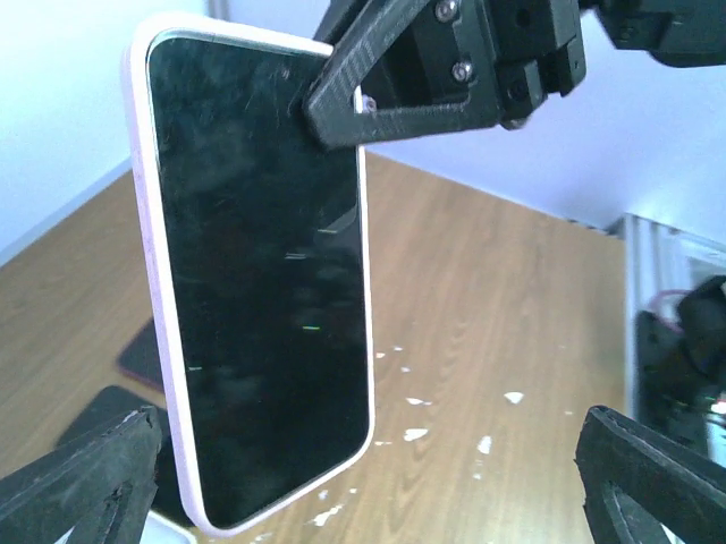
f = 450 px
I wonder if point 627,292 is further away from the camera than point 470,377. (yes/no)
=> yes
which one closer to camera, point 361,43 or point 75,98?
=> point 361,43
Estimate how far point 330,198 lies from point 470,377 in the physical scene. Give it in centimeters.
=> roughly 38.3 cm
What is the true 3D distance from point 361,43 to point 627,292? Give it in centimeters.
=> roughly 59.1 cm
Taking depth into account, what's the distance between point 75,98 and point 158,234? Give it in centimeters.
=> roughly 56.4 cm
